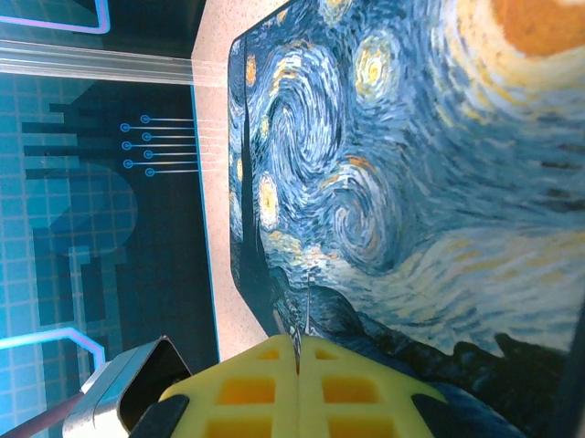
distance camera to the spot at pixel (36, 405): 608 millimeters
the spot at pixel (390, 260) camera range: 79 millimeters
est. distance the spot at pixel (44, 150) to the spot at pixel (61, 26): 214 millimeters
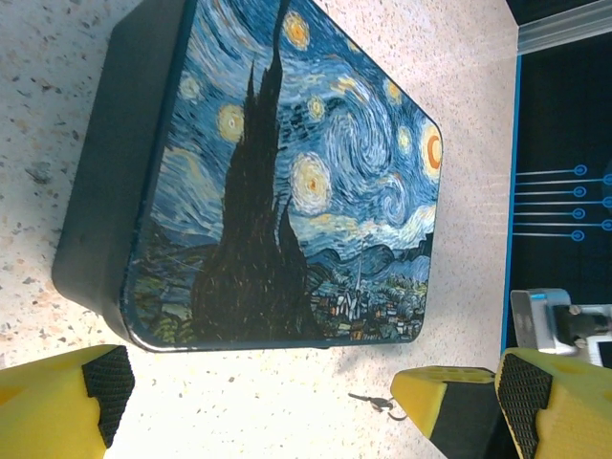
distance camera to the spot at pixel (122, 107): 121 millimeters
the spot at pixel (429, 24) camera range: 385 millimeters
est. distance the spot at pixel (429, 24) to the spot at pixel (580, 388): 407 millimeters
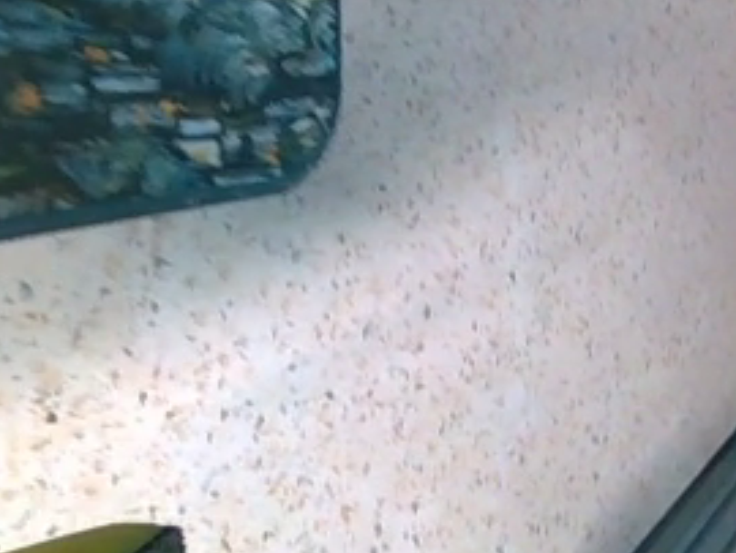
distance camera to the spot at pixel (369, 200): 287 millimeters
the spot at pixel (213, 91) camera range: 135 millimeters
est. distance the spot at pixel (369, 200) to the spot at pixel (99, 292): 89 millimeters
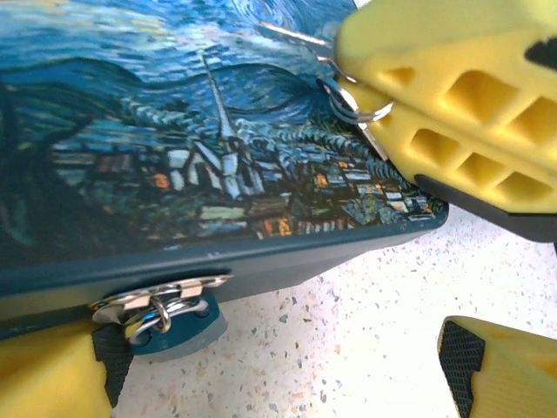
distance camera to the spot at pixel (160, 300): 67 millimeters
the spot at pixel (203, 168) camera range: 64 millimeters
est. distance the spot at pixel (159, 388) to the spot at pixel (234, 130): 89 millimeters
